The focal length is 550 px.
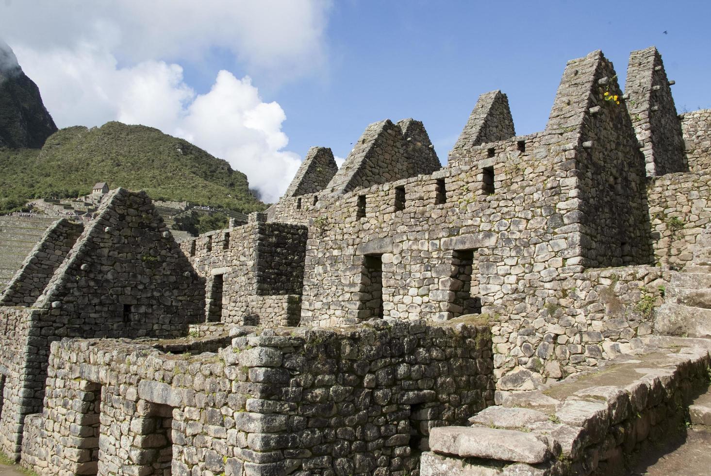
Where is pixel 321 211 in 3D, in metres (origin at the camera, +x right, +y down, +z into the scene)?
(-0.73, -0.57, 11.81)

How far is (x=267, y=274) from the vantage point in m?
13.9

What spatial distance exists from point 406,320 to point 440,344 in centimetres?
70

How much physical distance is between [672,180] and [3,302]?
15.5 m

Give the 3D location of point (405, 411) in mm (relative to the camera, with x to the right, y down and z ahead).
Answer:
(584, 2020, 6473)

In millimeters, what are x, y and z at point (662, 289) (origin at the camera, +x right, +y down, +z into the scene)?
(3868, 645, 6980)

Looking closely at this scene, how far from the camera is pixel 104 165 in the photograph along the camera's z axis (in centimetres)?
7919

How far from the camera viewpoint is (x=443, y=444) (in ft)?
13.0

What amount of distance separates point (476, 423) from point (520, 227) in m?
4.70

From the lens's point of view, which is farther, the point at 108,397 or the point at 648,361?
the point at 108,397

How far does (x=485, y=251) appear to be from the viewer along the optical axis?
8852 millimetres

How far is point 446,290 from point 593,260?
7.58 ft

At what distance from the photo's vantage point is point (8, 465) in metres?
10.6

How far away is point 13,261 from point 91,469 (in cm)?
2430

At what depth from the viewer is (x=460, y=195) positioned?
30.6ft

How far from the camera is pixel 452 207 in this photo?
9.37m

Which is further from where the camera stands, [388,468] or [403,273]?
[403,273]

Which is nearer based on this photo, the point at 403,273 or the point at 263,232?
the point at 403,273

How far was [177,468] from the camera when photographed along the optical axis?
6176mm

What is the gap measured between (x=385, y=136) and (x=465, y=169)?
5230mm

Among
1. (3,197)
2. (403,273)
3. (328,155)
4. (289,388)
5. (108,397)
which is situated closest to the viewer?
(289,388)

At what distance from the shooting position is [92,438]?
8.33m

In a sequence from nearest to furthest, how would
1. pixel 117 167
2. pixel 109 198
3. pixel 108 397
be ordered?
pixel 108 397 < pixel 109 198 < pixel 117 167
